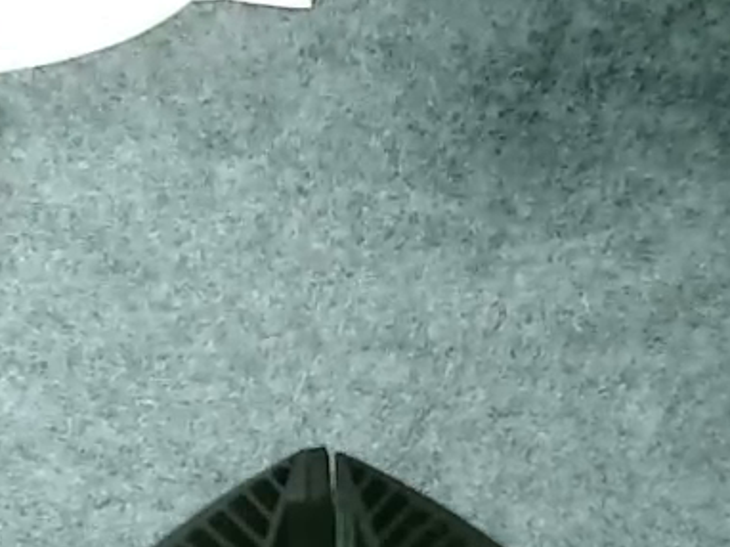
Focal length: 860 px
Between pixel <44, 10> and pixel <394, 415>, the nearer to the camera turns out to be pixel <44, 10>.
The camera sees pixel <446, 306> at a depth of 199 mm.
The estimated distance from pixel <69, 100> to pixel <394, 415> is 102 mm.
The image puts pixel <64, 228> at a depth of 197 mm.
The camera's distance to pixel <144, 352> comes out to 205 mm.
